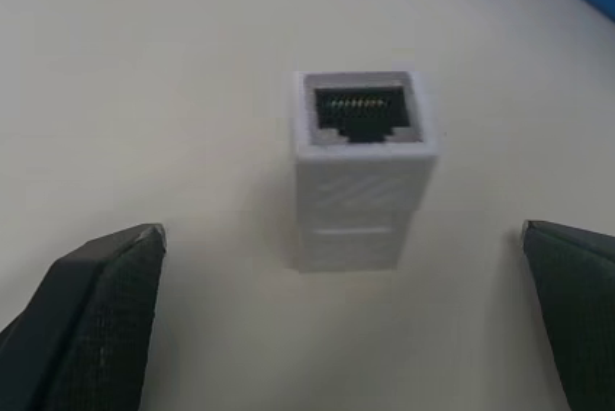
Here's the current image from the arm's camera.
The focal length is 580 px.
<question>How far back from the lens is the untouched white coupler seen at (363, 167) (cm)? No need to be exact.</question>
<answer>8 cm.</answer>
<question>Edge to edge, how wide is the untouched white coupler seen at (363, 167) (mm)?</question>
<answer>20 mm.</answer>
